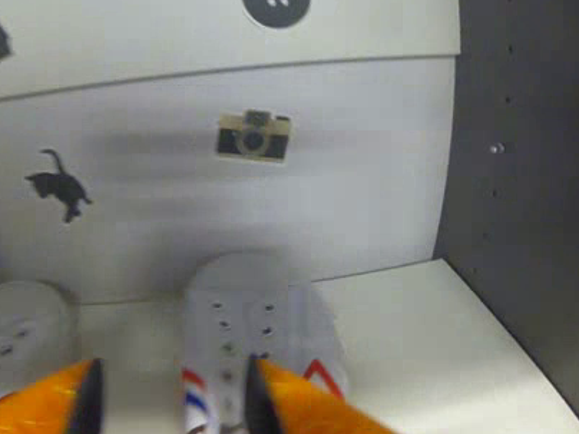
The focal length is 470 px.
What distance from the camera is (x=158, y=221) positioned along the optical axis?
29.9cm

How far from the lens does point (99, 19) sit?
223mm

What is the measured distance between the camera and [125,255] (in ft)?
1.011

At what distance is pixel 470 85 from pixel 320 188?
12.8 cm

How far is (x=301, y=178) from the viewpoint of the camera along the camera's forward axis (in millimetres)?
305

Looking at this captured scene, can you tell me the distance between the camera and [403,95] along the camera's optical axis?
0.951ft

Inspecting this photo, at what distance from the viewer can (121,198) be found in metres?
0.285

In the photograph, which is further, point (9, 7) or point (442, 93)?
point (442, 93)

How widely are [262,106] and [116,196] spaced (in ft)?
0.371

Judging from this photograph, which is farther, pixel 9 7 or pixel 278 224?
pixel 278 224

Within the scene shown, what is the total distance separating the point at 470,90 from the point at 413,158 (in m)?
0.067

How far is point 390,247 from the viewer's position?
35.4 centimetres

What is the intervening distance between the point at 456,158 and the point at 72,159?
0.257 m

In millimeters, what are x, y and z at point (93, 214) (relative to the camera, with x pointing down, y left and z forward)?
(-1, 126, 286)

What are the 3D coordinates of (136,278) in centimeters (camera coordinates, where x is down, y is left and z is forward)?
(5.2, 10.7, 31.9)

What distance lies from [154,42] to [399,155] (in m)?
0.179

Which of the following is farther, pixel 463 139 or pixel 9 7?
pixel 463 139

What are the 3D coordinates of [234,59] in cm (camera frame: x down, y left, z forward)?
(-10.3, 2.9, 25.3)

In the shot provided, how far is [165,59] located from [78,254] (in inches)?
6.45

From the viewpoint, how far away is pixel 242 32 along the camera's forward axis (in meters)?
0.246

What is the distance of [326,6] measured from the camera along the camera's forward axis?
9.75 inches
